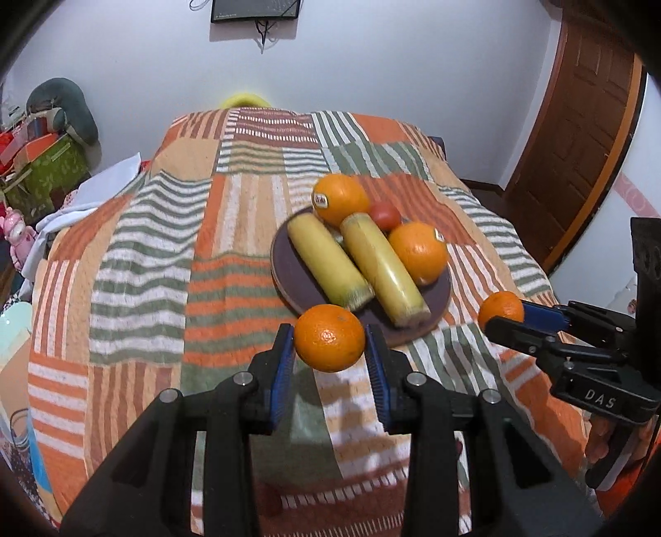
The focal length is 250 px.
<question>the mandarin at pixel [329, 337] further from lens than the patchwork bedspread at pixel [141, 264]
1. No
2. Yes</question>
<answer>1.</answer>
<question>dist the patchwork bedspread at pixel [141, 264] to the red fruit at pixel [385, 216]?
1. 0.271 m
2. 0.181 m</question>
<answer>1.</answer>
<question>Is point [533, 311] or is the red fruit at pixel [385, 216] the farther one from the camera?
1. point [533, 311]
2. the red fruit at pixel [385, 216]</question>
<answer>2.</answer>
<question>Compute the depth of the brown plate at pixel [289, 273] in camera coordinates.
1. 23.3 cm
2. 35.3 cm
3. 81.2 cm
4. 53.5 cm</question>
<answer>1.</answer>
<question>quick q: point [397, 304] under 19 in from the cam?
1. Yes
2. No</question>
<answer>1.</answer>
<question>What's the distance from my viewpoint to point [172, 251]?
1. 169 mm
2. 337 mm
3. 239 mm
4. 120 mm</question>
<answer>3.</answer>
